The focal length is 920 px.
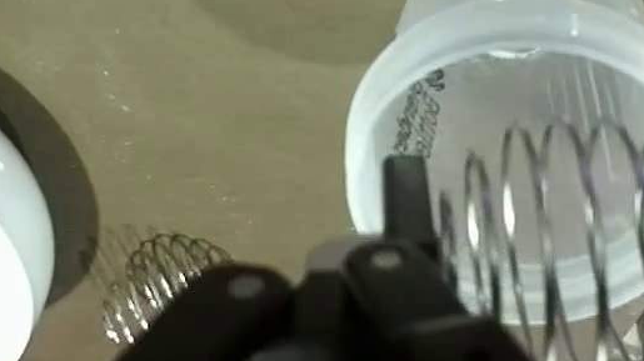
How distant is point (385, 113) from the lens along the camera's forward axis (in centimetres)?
21.9

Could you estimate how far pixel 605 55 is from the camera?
0.202 metres

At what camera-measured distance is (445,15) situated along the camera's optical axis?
0.211 metres

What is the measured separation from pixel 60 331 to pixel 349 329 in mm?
398

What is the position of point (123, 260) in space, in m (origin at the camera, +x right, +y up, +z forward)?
(-0.094, -0.038, 0.452)

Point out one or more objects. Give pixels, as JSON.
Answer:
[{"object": "silver blending ball", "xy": [593, 261]}]

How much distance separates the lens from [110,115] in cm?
39.9

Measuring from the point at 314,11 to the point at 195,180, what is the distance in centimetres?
10.4

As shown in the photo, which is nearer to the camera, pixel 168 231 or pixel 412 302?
pixel 412 302

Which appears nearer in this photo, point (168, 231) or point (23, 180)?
point (23, 180)

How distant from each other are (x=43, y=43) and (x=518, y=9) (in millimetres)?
239

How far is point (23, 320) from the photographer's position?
384 millimetres

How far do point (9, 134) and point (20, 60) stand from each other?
0.131 ft

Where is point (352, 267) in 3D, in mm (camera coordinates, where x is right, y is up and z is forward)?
(4, -12, 125)

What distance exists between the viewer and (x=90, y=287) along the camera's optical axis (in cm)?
46.6

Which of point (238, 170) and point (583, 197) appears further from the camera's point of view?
point (238, 170)

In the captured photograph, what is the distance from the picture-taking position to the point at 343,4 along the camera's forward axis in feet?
1.140

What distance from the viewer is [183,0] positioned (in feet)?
1.177
